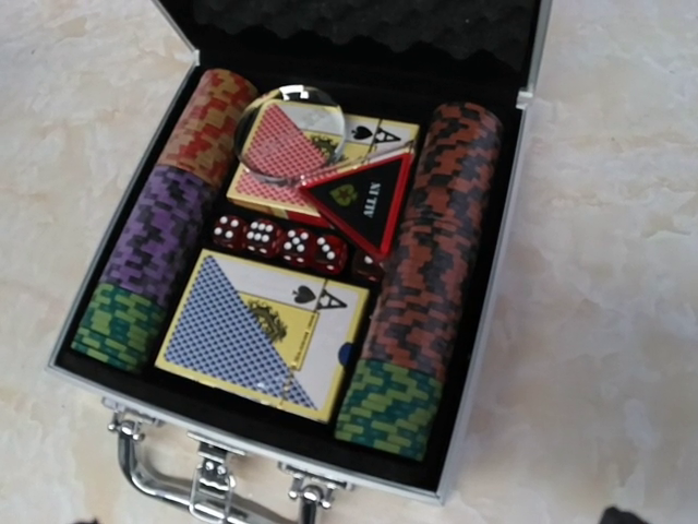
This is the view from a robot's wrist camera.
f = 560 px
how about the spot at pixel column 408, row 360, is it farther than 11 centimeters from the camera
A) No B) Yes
B
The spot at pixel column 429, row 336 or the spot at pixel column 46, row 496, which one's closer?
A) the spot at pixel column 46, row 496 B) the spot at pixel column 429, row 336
B
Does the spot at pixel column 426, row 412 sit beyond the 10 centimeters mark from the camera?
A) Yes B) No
A
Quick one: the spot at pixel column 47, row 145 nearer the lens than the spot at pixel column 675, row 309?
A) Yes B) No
B
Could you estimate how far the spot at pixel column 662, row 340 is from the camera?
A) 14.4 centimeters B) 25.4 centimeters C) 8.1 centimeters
B
